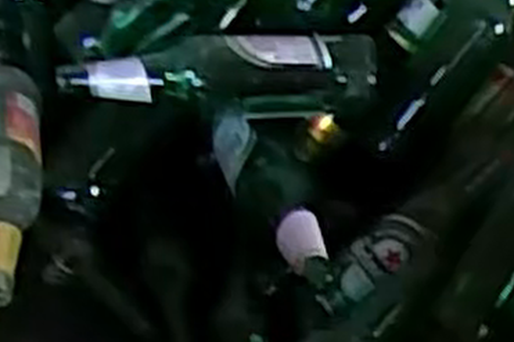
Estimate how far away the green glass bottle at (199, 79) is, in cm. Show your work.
Endpoints: (56, 75), (377, 75)
Actual size: about 27.1 cm
Apparent size = 377 - 56 = 321 px
Focal length: about 1090 px
Distance = focal length * actual size / apparent size = 1090 * 27.1 / 321 = 92.0 cm
